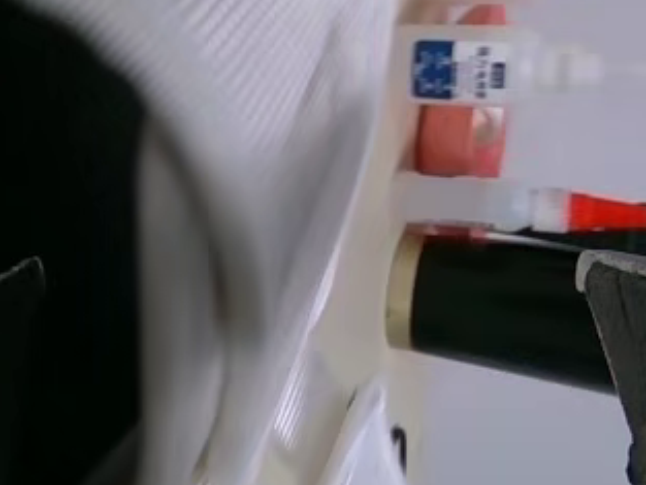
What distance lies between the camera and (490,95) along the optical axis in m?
0.370

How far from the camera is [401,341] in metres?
0.451

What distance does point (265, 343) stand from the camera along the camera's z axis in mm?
98

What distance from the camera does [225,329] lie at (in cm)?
9.5

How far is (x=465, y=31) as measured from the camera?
0.349 m

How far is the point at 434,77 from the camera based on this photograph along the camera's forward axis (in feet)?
1.210

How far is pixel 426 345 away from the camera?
44.7 cm

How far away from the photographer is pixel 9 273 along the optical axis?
0.085 meters
